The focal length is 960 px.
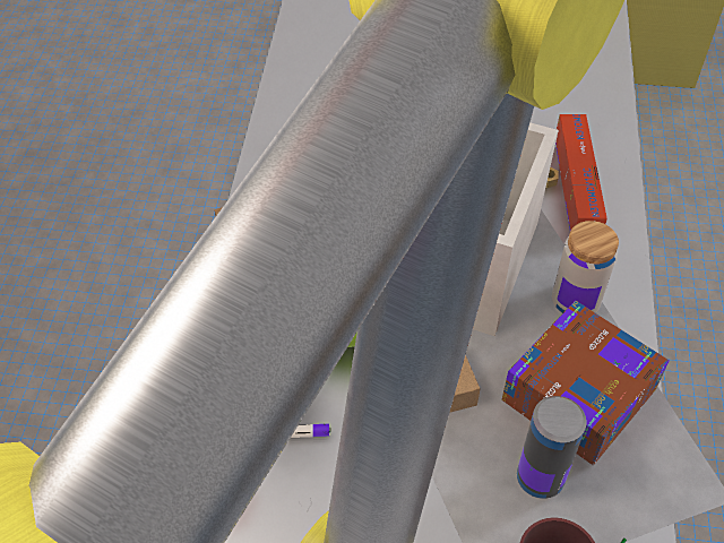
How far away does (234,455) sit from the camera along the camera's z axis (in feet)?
1.150

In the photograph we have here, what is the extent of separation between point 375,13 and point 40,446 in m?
1.870

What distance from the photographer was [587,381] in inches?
42.17

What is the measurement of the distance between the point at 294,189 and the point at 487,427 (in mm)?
774

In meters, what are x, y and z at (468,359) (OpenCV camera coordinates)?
(0.129, 0.106, 1.166)

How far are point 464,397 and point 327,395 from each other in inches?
6.32

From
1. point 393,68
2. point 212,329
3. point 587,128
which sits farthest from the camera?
point 587,128

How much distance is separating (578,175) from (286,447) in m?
0.538

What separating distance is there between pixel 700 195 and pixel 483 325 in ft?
5.257

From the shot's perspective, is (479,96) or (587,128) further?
(587,128)

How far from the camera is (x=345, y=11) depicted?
1.592 m

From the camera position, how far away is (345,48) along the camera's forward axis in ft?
1.413

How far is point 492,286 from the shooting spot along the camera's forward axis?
111.7cm

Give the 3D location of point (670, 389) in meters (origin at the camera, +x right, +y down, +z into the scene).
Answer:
(0.698, 0.268, 2.191)

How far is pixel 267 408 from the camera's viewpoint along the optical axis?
35.9 cm

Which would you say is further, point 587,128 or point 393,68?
point 587,128

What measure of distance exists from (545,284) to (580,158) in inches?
7.72

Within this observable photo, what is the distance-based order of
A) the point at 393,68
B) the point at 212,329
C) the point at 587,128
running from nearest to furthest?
the point at 212,329 → the point at 393,68 → the point at 587,128

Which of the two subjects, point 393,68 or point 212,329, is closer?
point 212,329

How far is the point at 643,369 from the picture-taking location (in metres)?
1.082

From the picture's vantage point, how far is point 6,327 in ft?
7.505

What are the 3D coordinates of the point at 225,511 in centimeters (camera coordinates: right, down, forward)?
(-5.0, 8.8, 35.3)

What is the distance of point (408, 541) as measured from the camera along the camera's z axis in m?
0.793
